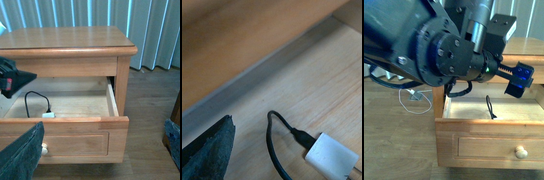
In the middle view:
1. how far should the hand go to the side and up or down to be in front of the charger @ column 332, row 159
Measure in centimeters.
right 3.9cm, down 12.3cm
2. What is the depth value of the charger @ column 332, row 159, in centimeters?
22.7cm
